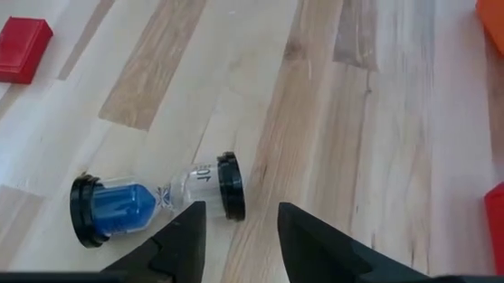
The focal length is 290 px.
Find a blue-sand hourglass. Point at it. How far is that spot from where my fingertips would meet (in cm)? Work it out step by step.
Where the fingertips would meet: at (243, 213), depth ≈ 10.9 cm
Blue-sand hourglass: at (117, 204), depth ≈ 17.8 cm
Forward = object depth - fingertip depth = 17.8 - 10.9 = 6.9 cm
Right of the fingertips ≈ -7.0 cm
Down from the fingertips ≈ 0.7 cm
Total distance = √(forward² + right² + down²) = √(6.9² + (-7.0)² + 0.7²) = 9.9 cm
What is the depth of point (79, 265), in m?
0.196
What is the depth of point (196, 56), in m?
0.266
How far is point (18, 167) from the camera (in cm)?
22.4
